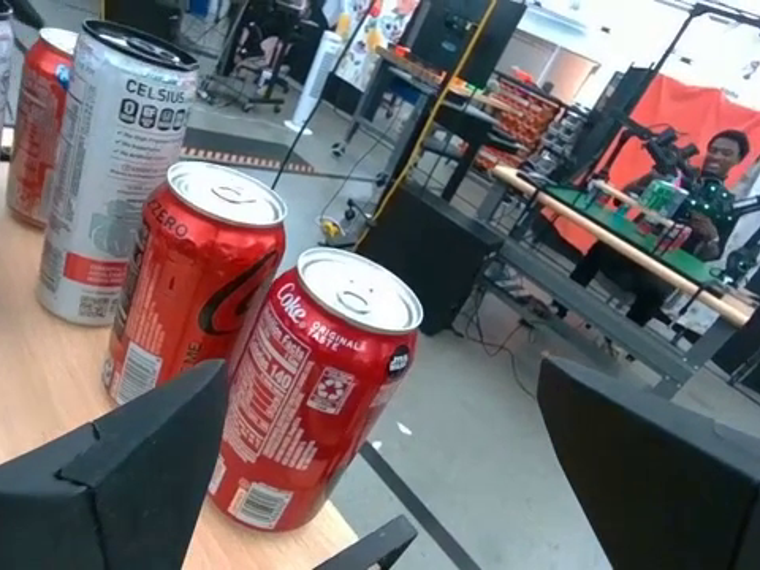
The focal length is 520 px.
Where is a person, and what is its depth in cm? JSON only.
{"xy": [727, 152], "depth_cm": 256.1}
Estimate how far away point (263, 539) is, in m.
0.232
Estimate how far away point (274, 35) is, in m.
4.464
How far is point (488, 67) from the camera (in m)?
2.460
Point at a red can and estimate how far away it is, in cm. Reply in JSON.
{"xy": [315, 398], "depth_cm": 18.8}
